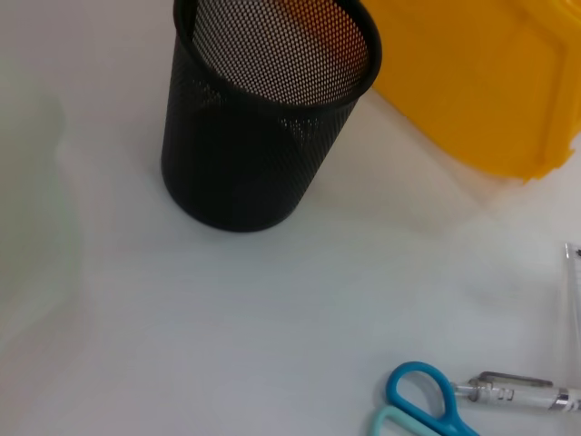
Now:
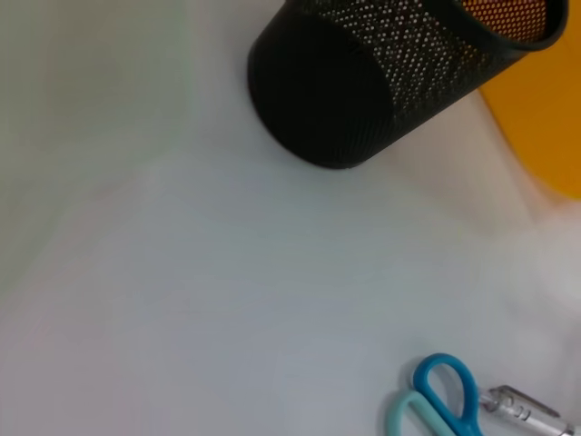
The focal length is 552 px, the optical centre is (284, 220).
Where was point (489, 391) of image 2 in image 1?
[469, 383]
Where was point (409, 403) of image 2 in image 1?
[387, 418]
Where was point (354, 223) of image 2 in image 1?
[296, 270]
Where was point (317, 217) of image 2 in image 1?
[259, 277]
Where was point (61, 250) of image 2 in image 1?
[35, 382]
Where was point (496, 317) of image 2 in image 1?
[462, 310]
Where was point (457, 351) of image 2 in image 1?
[428, 354]
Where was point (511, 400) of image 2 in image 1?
[491, 384]
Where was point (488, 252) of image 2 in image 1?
[439, 251]
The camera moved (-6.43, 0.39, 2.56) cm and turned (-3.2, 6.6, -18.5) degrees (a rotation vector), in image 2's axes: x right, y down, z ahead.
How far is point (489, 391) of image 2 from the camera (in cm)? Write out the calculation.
In image 1: (469, 383)
Lens distortion: small
Without the rotation = (469, 383) rotated by (3.2, -6.6, 18.5) degrees = (346, 385)
Shift in x = 346 - 489 = -143 px
Pixels from centre = 346 - 284 = 62 px
Depth = (focal length · move right - pixels from centre · move ahead) / shift = (552 · (-6.43) - 62 · 2.56) / (-143) = (-3549.36 - 158.72) / (-143) = -3708.08 / (-143) = 25.9 cm
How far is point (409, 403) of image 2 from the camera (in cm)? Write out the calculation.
In image 1: (387, 418)
Lens distortion: small
Without the rotation = (387, 418) rotated by (3.2, -6.6, 18.5) degrees = (261, 395)
Shift in x = 261 - 409 = -148 px
Pixels from centre = 261 - 284 = -23 px
Depth = (focal length · move right - pixels from centre · move ahead) / shift = (552 · (-6.43) - (-23) · 2.56) / (-148) = (-3549.36 - (-58.88)) / (-148) = -3490.48 / (-148) = 23.6 cm
